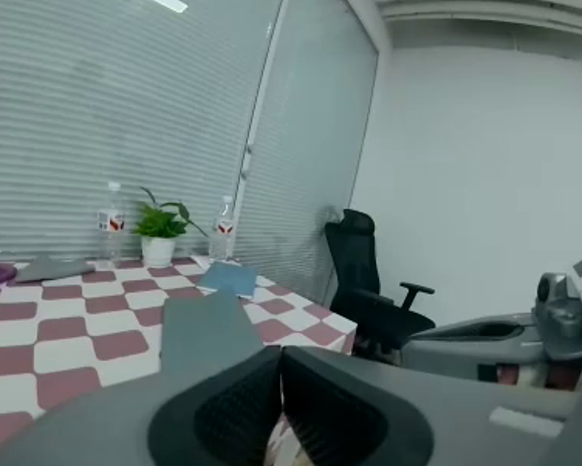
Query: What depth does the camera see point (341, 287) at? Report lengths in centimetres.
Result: I'd estimate 147.0 cm.
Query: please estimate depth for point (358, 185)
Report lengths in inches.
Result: Around 72.2 in.
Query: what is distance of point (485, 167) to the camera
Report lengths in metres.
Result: Estimated at 1.411 m.
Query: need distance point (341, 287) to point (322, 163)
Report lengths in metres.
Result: Somewhere around 0.790 m.
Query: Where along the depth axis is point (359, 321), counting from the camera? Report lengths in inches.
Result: About 52.0 in from the camera.
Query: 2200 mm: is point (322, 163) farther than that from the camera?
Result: No.
